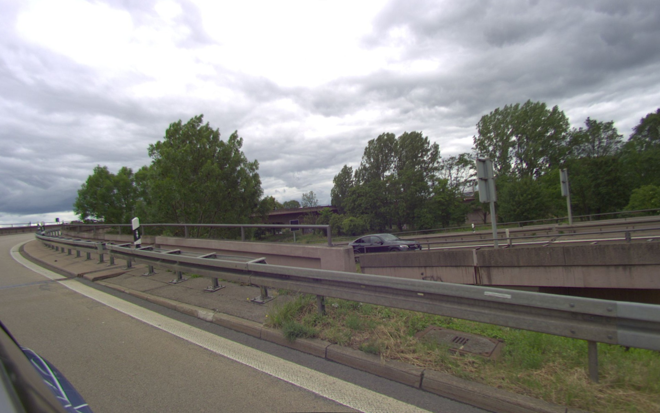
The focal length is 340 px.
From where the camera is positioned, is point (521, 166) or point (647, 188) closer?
point (647, 188)

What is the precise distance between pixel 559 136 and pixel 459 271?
58988 mm

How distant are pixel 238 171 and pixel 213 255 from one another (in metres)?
8.00

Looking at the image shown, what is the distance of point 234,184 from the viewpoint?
15.2 m

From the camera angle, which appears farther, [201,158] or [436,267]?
[201,158]

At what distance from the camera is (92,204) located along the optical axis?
26.8 meters

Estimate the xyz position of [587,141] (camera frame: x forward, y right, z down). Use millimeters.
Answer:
(53393, 40872, -9629)

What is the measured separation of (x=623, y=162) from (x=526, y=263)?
55065 millimetres

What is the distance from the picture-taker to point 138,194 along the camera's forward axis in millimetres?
31840

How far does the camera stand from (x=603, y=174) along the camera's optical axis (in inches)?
1866

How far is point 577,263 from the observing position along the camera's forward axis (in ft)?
32.6

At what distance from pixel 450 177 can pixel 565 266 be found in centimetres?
6810

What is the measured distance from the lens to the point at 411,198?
200 ft

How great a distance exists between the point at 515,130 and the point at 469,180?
1250 cm

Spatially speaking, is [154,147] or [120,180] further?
[120,180]

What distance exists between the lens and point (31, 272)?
1011 cm

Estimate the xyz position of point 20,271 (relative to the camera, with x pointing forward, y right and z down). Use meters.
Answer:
(10.37, -9.20, 1.93)

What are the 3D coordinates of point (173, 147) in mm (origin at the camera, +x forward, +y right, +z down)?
(14658, -6490, -2381)

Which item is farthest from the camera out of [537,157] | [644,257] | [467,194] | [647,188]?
[467,194]

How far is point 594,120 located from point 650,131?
294 inches

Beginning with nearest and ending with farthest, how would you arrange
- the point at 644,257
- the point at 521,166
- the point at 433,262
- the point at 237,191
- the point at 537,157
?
the point at 644,257
the point at 433,262
the point at 237,191
the point at 537,157
the point at 521,166

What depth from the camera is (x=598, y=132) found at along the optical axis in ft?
178

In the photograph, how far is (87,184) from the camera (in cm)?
2669
